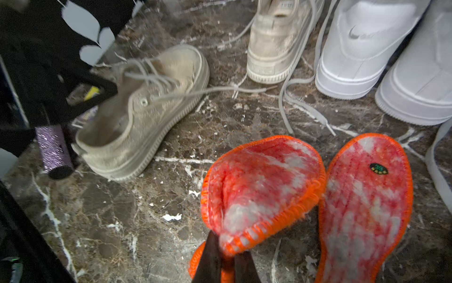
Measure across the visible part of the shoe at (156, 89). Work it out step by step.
Physical span ≈ 24.8 cm
Edge pixels: (91, 169), (192, 46)
Apparent span = √((192 - 91)² + (169 - 46)²) = 159 px
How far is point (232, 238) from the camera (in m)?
0.075
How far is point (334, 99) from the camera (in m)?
0.233
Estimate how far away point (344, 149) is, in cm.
19.9
